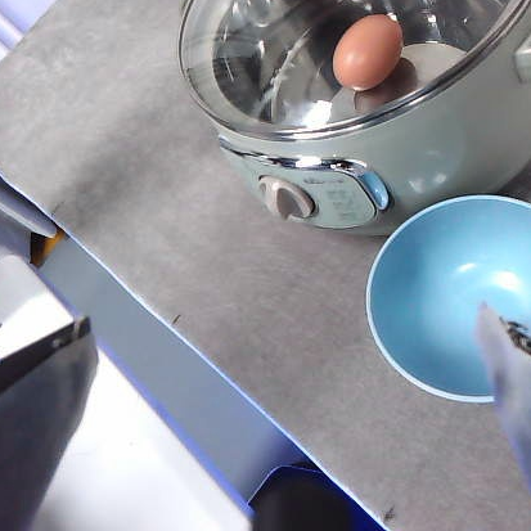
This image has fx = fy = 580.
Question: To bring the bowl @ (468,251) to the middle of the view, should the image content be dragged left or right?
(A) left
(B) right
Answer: A

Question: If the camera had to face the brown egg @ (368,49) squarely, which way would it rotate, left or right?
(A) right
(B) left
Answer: A

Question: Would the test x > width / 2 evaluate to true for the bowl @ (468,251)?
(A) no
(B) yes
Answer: B

